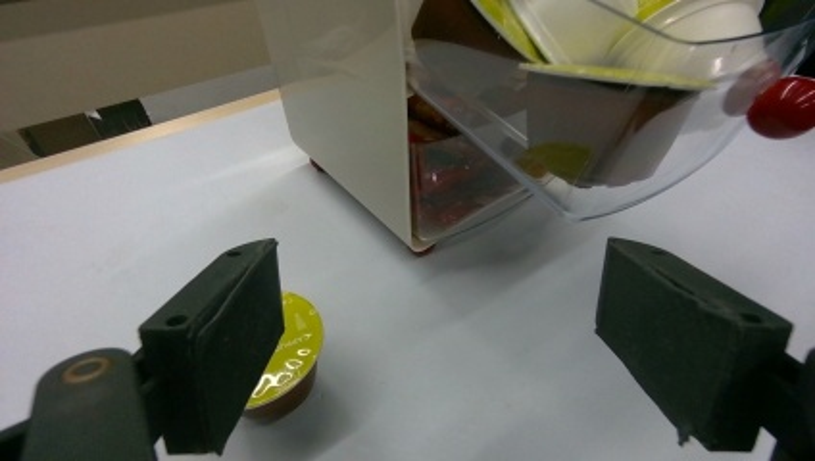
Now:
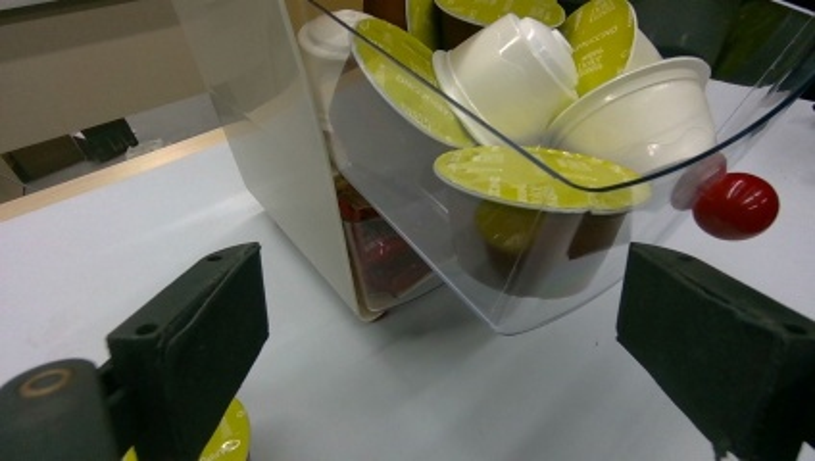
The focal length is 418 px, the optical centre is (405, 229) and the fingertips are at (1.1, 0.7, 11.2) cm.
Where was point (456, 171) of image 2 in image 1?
[542, 67]
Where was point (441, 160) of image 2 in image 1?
[526, 62]
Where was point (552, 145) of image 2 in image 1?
[614, 65]
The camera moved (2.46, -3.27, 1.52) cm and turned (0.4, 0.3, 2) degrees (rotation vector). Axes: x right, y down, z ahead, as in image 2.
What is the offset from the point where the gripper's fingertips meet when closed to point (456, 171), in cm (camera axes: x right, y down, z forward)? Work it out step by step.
Match in image 1: (542, 67)
Lens distortion: small
Without the rotation = (542, 67) rotated by (-0.4, -0.3, -2) degrees = (534, 66)
Disparity in y = 66 − 171 = -105 px
Pixels from centre = 66 − 229 = -163 px
Depth = (focal length × move down − pixels from centre × move ahead) ÷ disparity = (418 × (-3.27) − (-163) × 1.52) ÷ (-105) = (-1366.86 − (-247.76)) ÷ (-105) = -1119.1 ÷ (-105) = 10.7 cm
Right of the camera = (x − centre x) × depth ÷ focal length = (456 − 405) × 10.7 ÷ 418 = 1.3 cm
Down from the camera = (y − centre y) × depth ÷ focal length = (171 − 229) × 10.7 ÷ 418 = -1.5 cm
From the fingertips = (right, down, depth) − fingertips = (1.3, -1.5, 10.7) − (1.1, 0.7, 11.2) = (0.2, -2.2, -0.5) cm
Between the fingers? no
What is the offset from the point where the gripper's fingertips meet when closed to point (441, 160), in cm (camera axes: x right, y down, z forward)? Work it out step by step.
Match in image 1: (526, 62)
Lens distortion: small
Without the rotation = (526, 62) rotated by (-0.4, -0.3, -2) degrees = (517, 62)
Disparity in y = 62 − 160 = -98 px
Pixels from centre = 62 − 229 = -167 px
Depth = (focal length × move down − pixels from centre × move ahead) ÷ disparity = (418 × (-3.27) − (-167) × 1.52) ÷ (-98) = (-1366.86 − (-253.84)) ÷ (-98) = -1113.02 ÷ (-98) = 11.4 cm
Right of the camera = (x − centre x) × depth ÷ focal length = (441 − 405) × 11.4 ÷ 418 = 1.0 cm
Down from the camera = (y − centre y) × depth ÷ focal length = (160 − 229) × 11.4 ÷ 418 = -1.9 cm
From the fingertips = (right, down, depth) − fingertips = (1.0, -1.9, 11.4) − (1.1, 0.7, 11.2) = (-0.1, -2.6, 0.2) cm
Between the fingers? no
